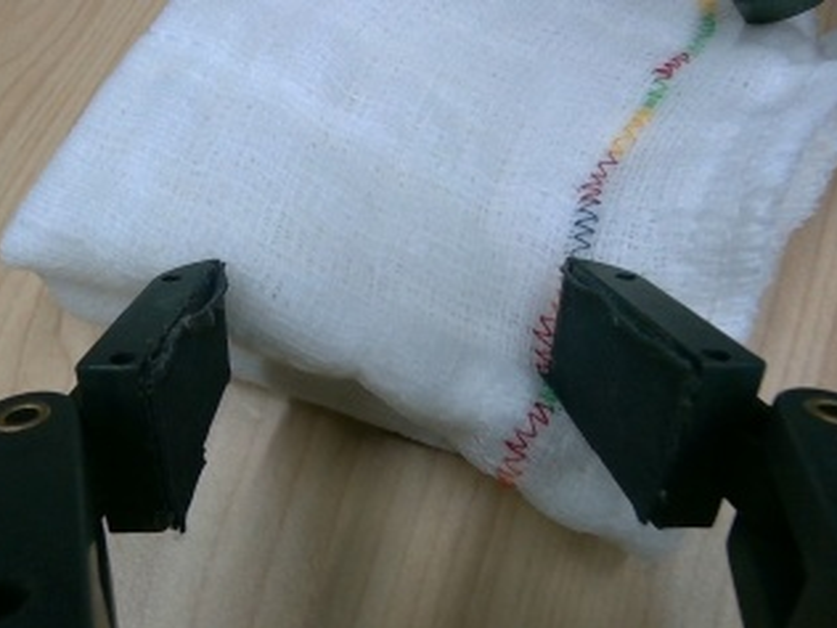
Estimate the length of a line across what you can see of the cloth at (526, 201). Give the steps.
Actual size ≈ 12.1 cm
Endpoints: (145, 37), (758, 301)
Apparent size = √((758 − 145)² + (301 − 37)²) = 667 px
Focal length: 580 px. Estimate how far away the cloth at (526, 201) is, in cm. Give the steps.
Distance from the camera = focal length × actual size / apparent size = 580 × 12.1 / 667 = 10.5 cm
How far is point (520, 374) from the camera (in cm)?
9.2
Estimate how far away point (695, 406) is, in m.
0.065
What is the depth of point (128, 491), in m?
0.070
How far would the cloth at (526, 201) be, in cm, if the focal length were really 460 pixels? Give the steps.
Distance from the camera = focal length × actual size / apparent size = 460 × 12.1 / 667 = 8.3 cm
